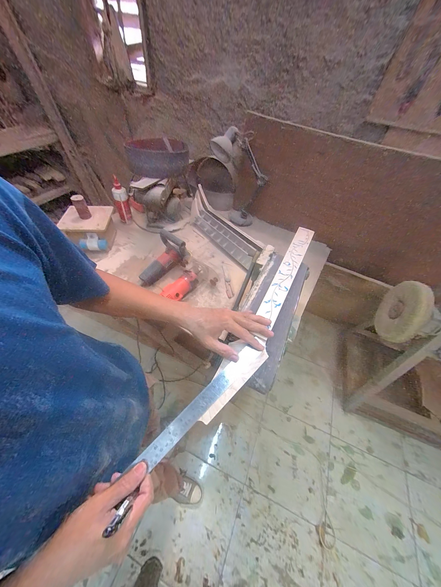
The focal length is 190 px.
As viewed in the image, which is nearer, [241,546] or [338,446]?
[241,546]

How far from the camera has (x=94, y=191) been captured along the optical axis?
5.399 ft

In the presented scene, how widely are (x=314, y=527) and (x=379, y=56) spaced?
1949 millimetres

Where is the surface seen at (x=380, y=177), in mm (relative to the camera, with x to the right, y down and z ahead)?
(664, -481, 800)

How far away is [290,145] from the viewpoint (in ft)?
2.809

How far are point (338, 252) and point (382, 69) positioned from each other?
74.8 centimetres

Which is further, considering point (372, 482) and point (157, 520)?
point (372, 482)

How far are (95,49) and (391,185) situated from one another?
64.95 inches

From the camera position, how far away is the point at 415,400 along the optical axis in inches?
45.64

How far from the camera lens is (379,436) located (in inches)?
43.95

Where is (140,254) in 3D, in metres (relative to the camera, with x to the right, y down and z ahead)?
(-0.397, -0.191, 0.957)

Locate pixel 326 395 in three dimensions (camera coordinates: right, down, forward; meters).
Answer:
(0.673, 0.654, 1.232)

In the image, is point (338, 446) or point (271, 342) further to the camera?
point (338, 446)

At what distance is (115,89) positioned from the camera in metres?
1.122

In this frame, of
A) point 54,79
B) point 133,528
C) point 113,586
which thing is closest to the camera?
point 133,528

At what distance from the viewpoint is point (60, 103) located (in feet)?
4.225

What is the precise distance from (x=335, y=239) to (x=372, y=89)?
632mm

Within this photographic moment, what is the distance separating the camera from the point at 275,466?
102.3cm

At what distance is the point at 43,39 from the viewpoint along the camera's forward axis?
3.493ft

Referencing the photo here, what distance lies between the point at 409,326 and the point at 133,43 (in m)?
1.863

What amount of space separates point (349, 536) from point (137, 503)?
1.231m

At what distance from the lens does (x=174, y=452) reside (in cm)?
98.4

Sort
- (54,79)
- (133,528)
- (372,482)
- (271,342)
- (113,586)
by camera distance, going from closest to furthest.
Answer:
(133,528) < (271,342) < (113,586) < (372,482) < (54,79)
